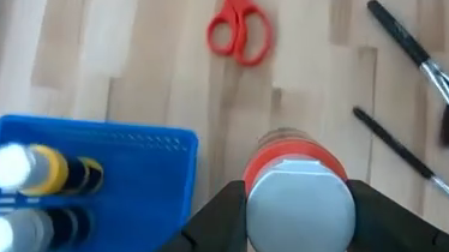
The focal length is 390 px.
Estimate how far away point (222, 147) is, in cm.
32.6
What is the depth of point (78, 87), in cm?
34.3
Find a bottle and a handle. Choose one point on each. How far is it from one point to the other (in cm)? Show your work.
Bottle: pixel (33, 172), depth ≈ 23.2 cm
Handle: pixel (419, 57), depth ≈ 32.2 cm
Gap across the image ≈ 28.2 cm
Depth gap = 32.2 - 23.2 = 9.0 cm
Straight-line distance = sqrt(gap across the image^2 + depth gap^2) = sqrt(28.2^2 + 9.0^2) = 29.6 cm
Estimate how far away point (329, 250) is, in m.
0.088
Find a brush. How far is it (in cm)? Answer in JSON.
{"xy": [360, 114], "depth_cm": 31.9}
